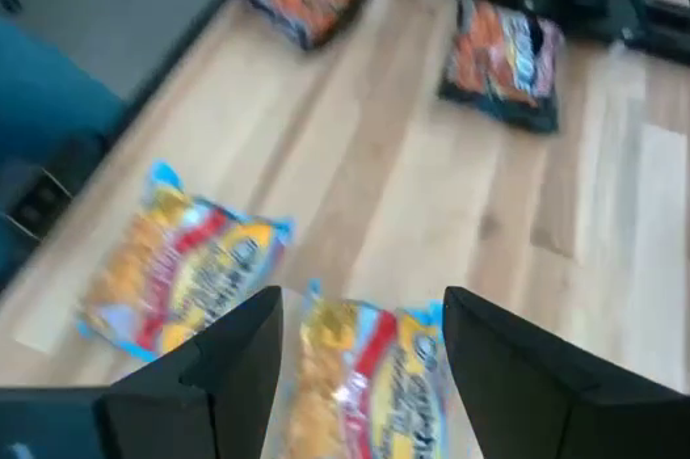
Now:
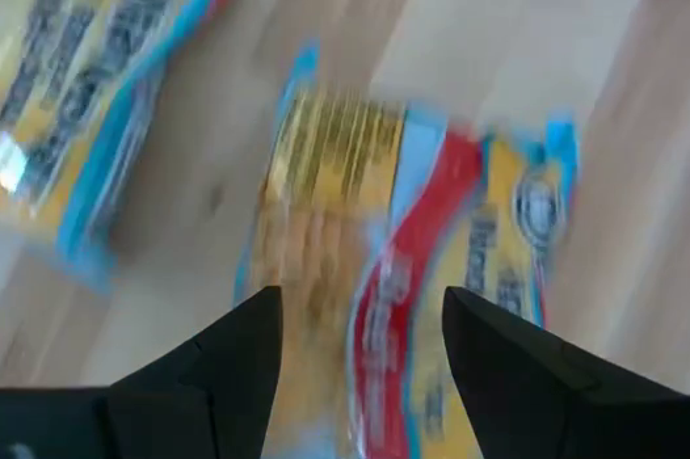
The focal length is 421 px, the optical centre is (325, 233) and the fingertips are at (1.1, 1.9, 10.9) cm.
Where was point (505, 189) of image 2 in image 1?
[409, 337]
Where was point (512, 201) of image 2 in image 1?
[412, 343]
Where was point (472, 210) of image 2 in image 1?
[394, 347]
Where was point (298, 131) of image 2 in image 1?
[315, 314]
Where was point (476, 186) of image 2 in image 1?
[395, 336]
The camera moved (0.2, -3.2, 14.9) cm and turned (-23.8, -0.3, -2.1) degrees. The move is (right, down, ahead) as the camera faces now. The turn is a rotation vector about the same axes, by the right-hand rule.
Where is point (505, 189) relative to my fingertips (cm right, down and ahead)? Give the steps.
Same point in image 1: (409, 337)
Lens distortion: small
Corrected for the turn = (409, 337) rotated by (23.8, 0.3, 2.1) degrees = (409, 162)
Shift in x = 409 − 505 = -96 px
Pixels from centre = 409 − 325 = 84 px
Depth = (focal length × move right − pixels from centre × move ahead) / shift = (421 × 0.2 − 84 × 14.9) / (-96) = (84.2 − 1251.6) / (-96) = -1167.4 / (-96) = 12.2 cm
Right of the camera = (x − centre x) × depth / focal length = (505 − 325) × 12.2 / 421 = 5.2 cm
Down from the camera = (y − centre y) × depth / focal length = (189 − 233) × 12.2 / 421 = -1.3 cm
Offset = (right, down, depth) − fingertips = (5.2, -1.3, 12.2) − (1.1, 1.9, 10.9) = (4.1, -3.2, 1.3) cm
Between the fingers? no
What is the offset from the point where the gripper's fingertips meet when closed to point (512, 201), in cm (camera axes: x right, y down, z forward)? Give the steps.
Same point in image 1: (412, 343)
Lens distortion: small
Corrected for the turn = (412, 343) rotated by (23.8, 0.3, 2.1) degrees = (412, 168)
Shift in x = 412 − 512 = -100 px
Pixels from centre = 412 − 325 = 87 px
Depth = (focal length × move right − pixels from centre × move ahead) / shift = (421 × 0.2 − 87 × 14.9) / (-100) = (84.2 − 1296.3) / (-100) = -1212.1 / (-100) = 12.1 cm
Right of the camera = (x − centre x) × depth / focal length = (512 − 325) × 12.1 / 421 = 5.4 cm
Down from the camera = (y − centre y) × depth / focal length = (201 − 233) × 12.1 / 421 = -0.9 cm
Offset = (right, down, depth) − fingertips = (5.4, -0.9, 12.1) − (1.1, 1.9, 10.9) = (4.3, -2.8, 1.2) cm
Between the fingers? no
